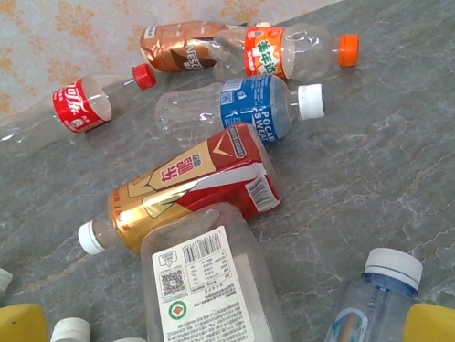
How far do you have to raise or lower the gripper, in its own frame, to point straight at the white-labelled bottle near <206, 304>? 0.10 m down
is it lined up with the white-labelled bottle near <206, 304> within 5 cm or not no
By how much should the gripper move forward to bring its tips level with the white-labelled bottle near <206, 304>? 0.11 m
